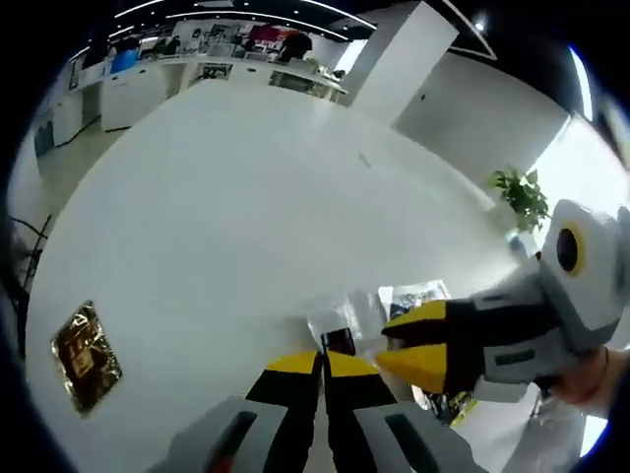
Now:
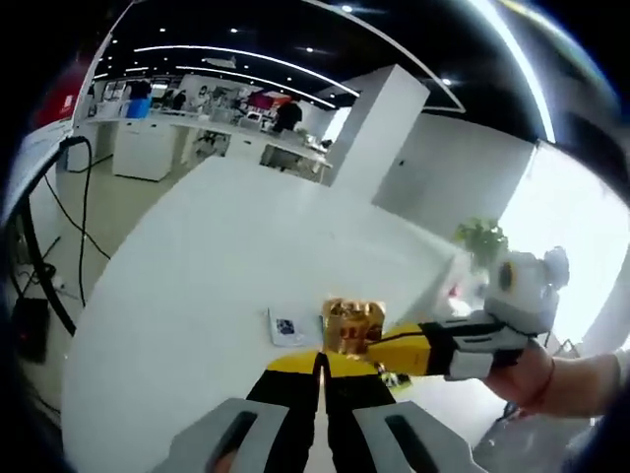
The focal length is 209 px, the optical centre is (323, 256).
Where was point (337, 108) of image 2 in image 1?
[350, 41]
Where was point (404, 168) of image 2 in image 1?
[426, 103]
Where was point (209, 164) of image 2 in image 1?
[204, 86]
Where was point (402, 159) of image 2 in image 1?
[424, 93]
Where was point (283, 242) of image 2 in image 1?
[302, 170]
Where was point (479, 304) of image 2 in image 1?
[515, 268]
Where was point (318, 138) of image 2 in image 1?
[330, 68]
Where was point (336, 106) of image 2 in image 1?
[349, 39]
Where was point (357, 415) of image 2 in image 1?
on the gripper
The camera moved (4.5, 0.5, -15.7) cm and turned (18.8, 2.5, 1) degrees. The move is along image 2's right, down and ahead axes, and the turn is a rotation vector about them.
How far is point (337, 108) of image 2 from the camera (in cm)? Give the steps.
Match in image 1: (350, 41)
Lens distortion: too large to triangulate
Estimated depth ~ 470.9 cm
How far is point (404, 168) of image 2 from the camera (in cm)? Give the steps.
Match in image 1: (426, 103)
Lens distortion: too large to triangulate
Estimated depth ~ 307.8 cm
